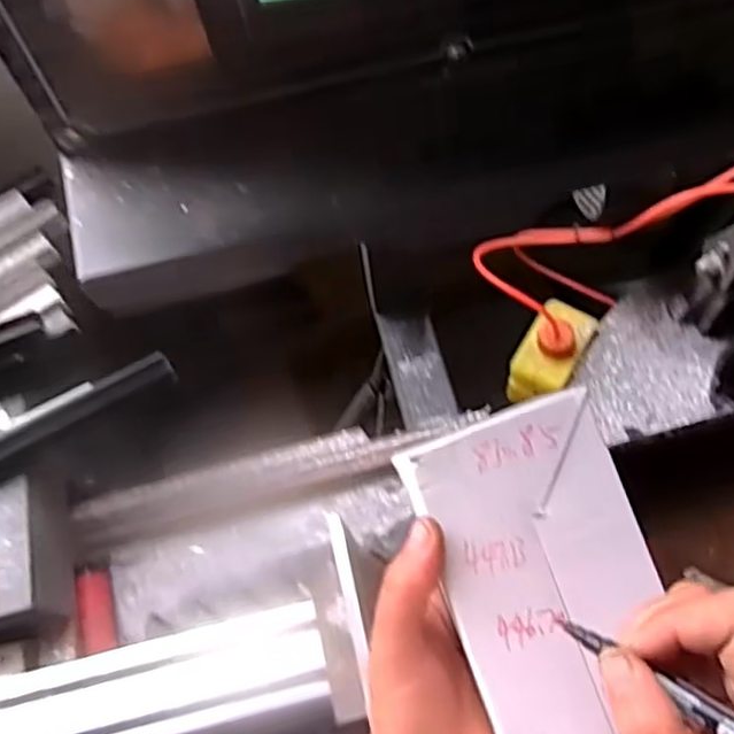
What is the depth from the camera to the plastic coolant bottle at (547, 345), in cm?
84.1
